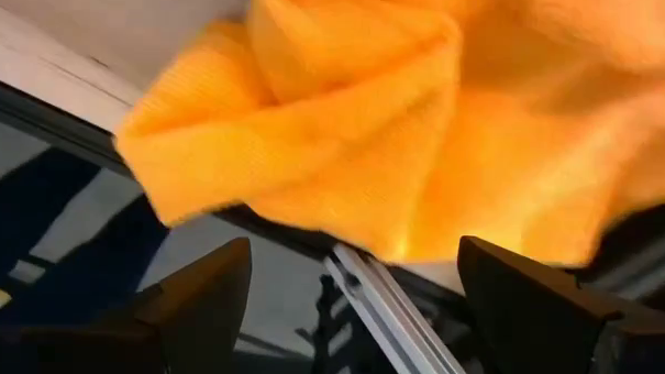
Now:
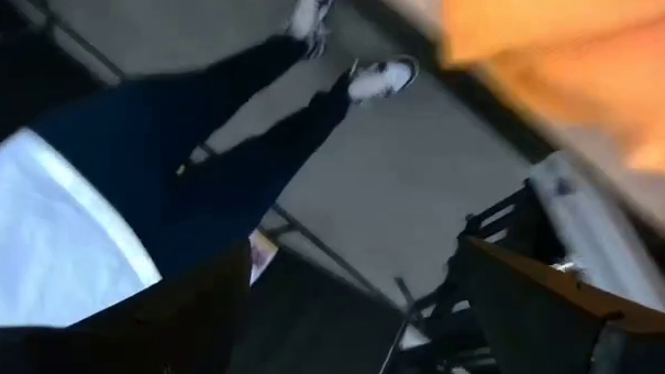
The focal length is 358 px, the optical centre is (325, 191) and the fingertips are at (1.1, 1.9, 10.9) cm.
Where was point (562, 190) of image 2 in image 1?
[354, 282]
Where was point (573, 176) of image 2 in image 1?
[354, 268]
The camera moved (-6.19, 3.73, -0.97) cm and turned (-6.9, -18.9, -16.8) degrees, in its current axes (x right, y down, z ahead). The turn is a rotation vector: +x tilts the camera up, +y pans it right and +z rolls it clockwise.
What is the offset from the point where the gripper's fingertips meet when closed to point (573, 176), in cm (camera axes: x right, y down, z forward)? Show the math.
Same point in image 1: (354, 268)
Lens distortion: small
Without the rotation = (354, 268) rotated by (6.9, 18.9, 16.8) degrees = (458, 251)
Disparity in x = 458 - 573 = -115 px
Pixels from centre = 458 - 325 = 133 px
Depth = (focal length * move right - pixels from centre * move ahead) / disparity = (358 * (-6.19) - 133 * (-0.97)) / (-115) = (-2216.02 - (-129.01)) / (-115) = -2087.01 / (-115) = 18.1 cm
Right of the camera = (x - centre x) * depth / focal length = (573 - 325) * 18.1 / 358 = 12.5 cm
Down from the camera = (y - centre y) * depth / focal length = (176 - 191) * 18.1 / 358 = -0.8 cm
Offset = (right, down, depth) - fingertips = (12.5, -0.8, 18.1) - (1.1, 1.9, 10.9) = (11.4, -2.7, 7.2) cm
Would closing now pinch that exact spot? no
